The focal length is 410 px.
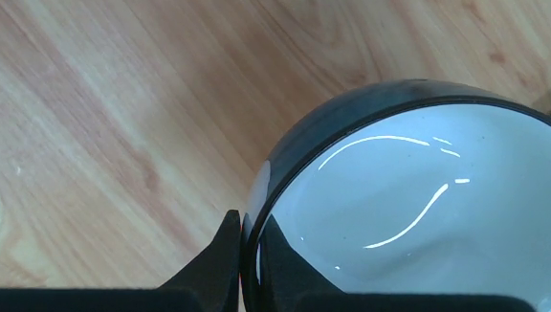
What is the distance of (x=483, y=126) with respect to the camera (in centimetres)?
13.8

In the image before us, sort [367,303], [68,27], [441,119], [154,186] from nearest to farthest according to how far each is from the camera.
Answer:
[367,303], [441,119], [68,27], [154,186]

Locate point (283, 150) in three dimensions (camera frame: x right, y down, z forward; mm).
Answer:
(2, -2, 127)

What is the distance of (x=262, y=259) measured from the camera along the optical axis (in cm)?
10.2

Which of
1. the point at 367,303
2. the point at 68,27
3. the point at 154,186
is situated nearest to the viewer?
the point at 367,303

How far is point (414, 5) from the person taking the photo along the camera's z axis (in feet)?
0.68

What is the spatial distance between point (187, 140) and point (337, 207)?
0.09m

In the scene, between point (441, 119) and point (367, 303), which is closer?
point (367, 303)

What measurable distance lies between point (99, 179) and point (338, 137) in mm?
132

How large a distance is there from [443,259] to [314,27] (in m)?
0.12

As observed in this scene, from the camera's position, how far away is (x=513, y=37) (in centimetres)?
22.4

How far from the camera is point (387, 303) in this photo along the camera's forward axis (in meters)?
0.03

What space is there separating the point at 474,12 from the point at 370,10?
56mm

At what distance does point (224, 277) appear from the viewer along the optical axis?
0.09 m

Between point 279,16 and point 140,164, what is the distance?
0.10 m

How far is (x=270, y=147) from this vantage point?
0.684ft

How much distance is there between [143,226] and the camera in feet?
0.67

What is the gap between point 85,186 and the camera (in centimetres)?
19.3

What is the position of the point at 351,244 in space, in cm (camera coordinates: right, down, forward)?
(2.8, 3.3, 15.5)

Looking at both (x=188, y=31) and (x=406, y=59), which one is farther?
(x=406, y=59)

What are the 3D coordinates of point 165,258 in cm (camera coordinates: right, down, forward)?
(-5.8, 5.4, 21.0)

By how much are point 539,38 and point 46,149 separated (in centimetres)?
25.7

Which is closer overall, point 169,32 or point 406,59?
point 169,32
